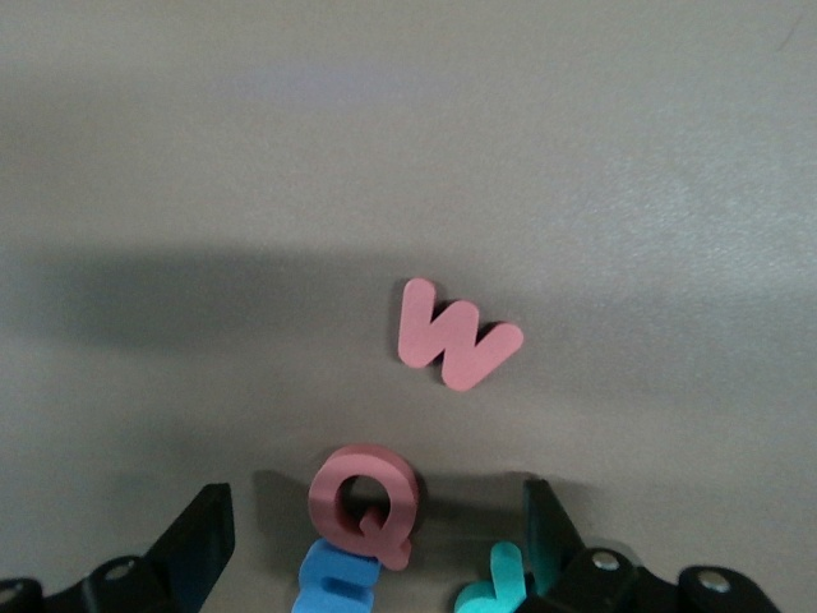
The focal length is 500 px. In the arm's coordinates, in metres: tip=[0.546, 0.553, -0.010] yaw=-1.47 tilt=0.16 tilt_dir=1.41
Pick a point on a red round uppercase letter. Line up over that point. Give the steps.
Red round uppercase letter: at (375, 537)
Where the gripper would land: (378, 488)
Offset right in the image ≈ 0.003 m
Offset up in the image ≈ -0.008 m
Image right, in the arm's axes = (cos(yaw), sin(yaw)) = (cos(-1.47), sin(-1.47)) = (0.101, -0.995)
Image up, in the arm's axes = (-sin(yaw), cos(yaw)) = (0.995, 0.101)
Move = offset right × image right + offset up × image up = 0.003 × (0.101, -0.995) + (-0.008) × (0.995, 0.101) = (-0.008, -0.004) m
Goal = tip + move = (0.546, 0.553) + (-0.008, -0.004) = (0.538, 0.549) m
Distance to move = √((-0.008)² + (-0.004)²) = 0.009 m
Already lined up (within 0.02 m)? 0.009 < 0.02, so yes
